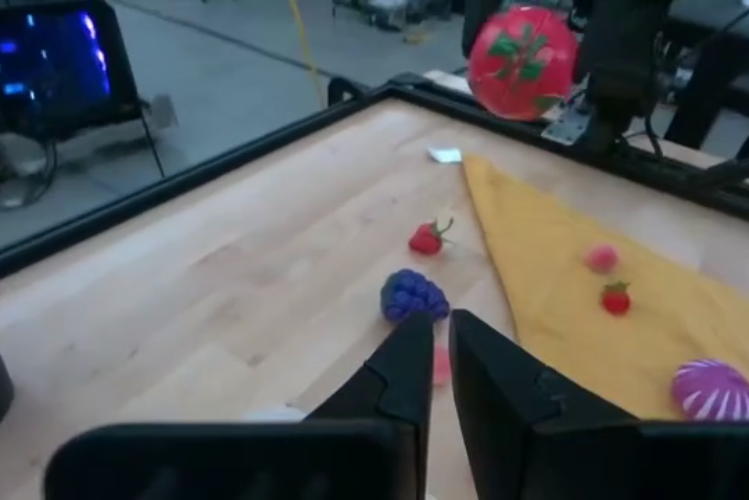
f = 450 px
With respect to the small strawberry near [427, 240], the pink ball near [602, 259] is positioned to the right in the frame.
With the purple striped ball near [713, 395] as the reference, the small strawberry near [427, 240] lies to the left in the picture.
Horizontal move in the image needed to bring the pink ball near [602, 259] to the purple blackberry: left.
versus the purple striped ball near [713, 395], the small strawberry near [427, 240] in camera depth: farther
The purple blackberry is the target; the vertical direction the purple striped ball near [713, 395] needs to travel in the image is up.
